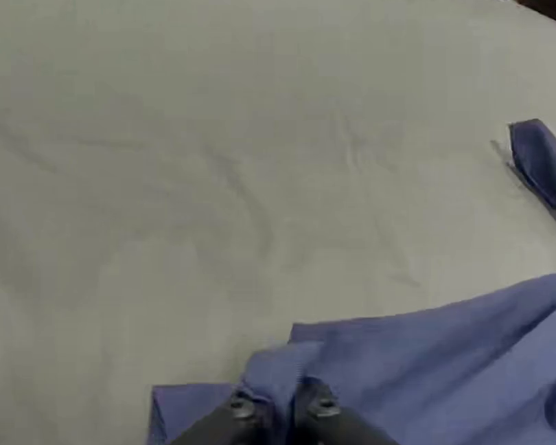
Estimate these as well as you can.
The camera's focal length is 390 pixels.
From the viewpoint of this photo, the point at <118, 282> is 16.6 cm away.
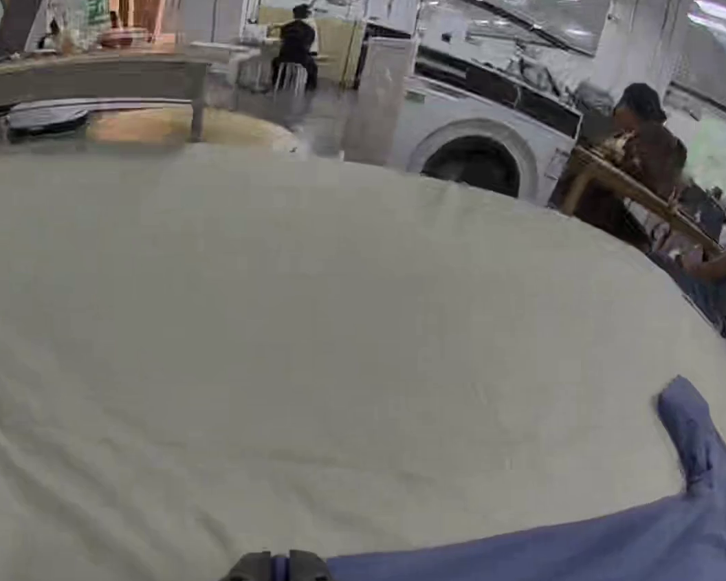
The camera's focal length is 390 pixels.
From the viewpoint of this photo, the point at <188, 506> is 15.9 cm away.
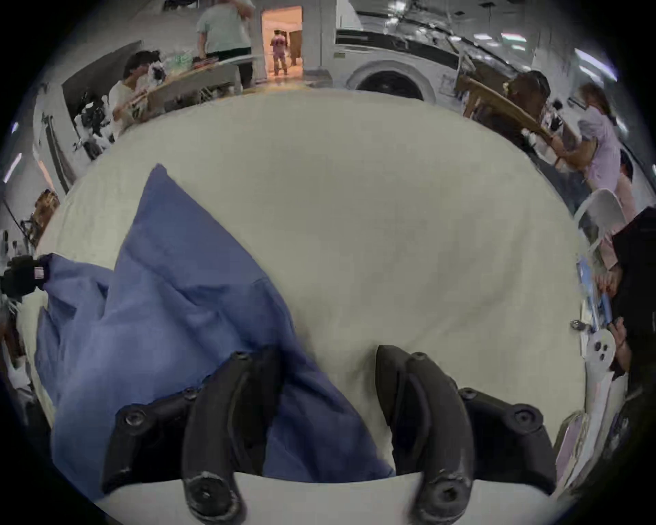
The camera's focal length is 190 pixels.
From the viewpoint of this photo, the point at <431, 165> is 20.7 cm away.
